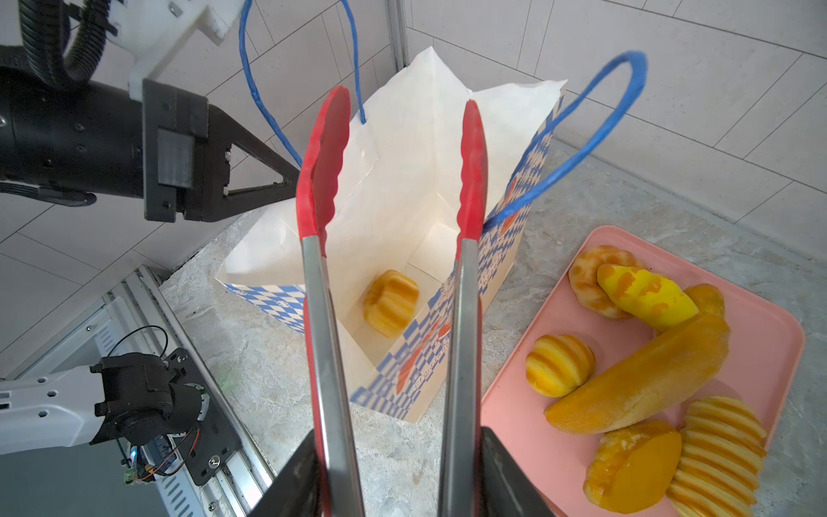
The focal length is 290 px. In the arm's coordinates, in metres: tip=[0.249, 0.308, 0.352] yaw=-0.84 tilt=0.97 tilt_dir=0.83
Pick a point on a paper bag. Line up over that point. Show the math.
Paper bag: pixel (403, 148)
Where the gripper would land: (433, 446)
Gap right in the picture ≈ -0.007 m
Gap up in the picture ≈ 0.267 m
Picture right, in the arm's axes = (cos(yaw), sin(yaw)) = (cos(-0.84), sin(-0.84)) = (0.667, -0.745)
Picture up, in the arm's axes = (-sin(yaw), cos(yaw)) = (0.745, 0.667)
Move = gap right × picture right + gap up × picture up = -0.007 × (0.667, -0.745) + 0.267 × (0.745, 0.667) = (0.194, 0.183) m
Goal = tip + move = (0.249, 0.308) + (0.194, 0.183) = (0.443, 0.491) m
Distance to move = √(0.194² + 0.183²) = 0.267 m
Already lined up (within 0.02 m)? 0.267 ≥ 0.02, so no
